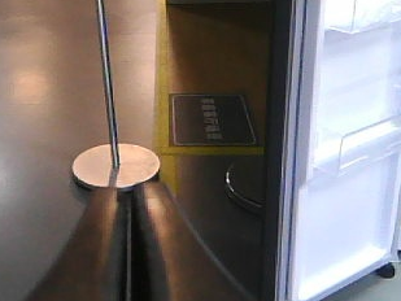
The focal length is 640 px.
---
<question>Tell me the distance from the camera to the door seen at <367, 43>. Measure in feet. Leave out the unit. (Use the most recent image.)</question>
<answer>3.9</answer>
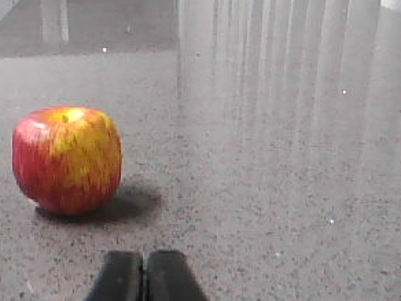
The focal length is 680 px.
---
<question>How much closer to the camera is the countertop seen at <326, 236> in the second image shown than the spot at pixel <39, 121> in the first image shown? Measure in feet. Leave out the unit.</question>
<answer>6.1</answer>
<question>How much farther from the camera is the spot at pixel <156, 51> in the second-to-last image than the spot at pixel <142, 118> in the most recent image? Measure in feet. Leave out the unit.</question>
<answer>7.6</answer>
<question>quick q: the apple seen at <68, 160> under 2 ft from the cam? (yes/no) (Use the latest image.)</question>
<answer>yes</answer>
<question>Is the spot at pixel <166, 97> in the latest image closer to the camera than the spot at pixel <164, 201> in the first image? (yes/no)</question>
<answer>no</answer>
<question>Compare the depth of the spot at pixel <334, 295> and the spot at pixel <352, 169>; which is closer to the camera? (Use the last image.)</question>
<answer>spot at pixel <334, 295></answer>
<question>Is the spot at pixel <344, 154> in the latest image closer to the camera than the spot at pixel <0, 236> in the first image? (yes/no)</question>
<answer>yes</answer>
